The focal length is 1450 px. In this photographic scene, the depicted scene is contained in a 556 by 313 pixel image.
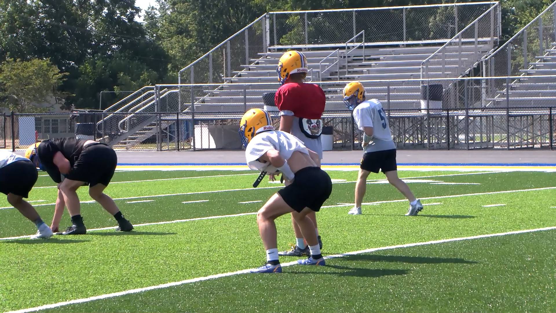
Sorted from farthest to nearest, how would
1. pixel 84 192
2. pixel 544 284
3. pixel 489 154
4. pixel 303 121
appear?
pixel 489 154
pixel 84 192
pixel 303 121
pixel 544 284

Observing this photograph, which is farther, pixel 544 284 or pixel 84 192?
pixel 84 192

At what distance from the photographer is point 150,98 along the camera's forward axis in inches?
2270

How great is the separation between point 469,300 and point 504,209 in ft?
29.6

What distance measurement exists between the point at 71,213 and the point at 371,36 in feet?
142

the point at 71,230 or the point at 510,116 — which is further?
the point at 510,116

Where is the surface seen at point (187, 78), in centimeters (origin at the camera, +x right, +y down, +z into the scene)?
(-348, -301, 5591)

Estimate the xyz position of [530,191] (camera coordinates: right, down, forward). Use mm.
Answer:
(3891, 533, 22375)

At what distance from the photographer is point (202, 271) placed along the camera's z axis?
11.4 meters

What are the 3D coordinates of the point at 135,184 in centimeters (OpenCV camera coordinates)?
(-276, 54, 2819)

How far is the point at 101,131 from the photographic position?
5553 centimetres

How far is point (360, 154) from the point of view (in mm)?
44156

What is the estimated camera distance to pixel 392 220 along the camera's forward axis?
657 inches

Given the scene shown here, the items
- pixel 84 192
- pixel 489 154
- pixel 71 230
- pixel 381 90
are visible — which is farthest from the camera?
pixel 381 90

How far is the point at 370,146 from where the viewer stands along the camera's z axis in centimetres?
1731

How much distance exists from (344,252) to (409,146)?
3715cm

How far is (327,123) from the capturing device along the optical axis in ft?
177

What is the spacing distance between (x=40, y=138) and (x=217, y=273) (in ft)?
184

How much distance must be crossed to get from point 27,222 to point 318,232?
168 inches

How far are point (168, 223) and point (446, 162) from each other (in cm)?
2065

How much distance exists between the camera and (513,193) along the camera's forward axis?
21.9 metres

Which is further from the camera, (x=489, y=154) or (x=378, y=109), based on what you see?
(x=489, y=154)

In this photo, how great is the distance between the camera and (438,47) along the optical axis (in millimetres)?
57125
